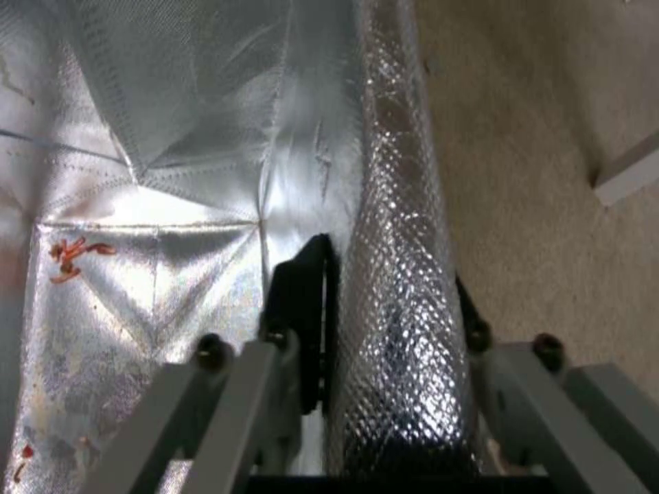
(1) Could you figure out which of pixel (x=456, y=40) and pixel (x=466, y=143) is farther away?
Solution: Pixel (x=456, y=40).
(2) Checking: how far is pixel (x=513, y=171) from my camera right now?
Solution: 448 millimeters.
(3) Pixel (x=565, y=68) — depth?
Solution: 568 millimeters.
